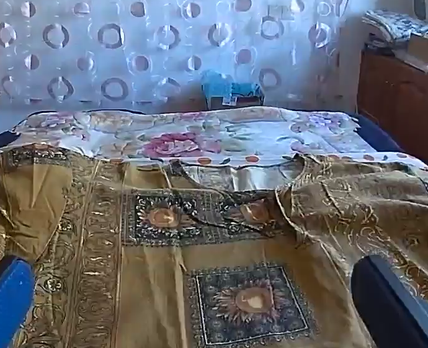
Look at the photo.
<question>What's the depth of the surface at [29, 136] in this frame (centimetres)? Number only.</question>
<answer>122.9</answer>
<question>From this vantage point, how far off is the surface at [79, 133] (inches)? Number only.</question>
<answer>51.3</answer>
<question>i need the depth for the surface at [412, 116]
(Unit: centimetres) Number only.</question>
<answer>183.1</answer>
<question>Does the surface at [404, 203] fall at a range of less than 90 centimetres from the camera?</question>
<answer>Yes</answer>
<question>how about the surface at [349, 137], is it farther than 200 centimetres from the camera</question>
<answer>No</answer>
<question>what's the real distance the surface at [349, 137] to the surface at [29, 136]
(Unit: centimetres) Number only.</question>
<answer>119.6</answer>
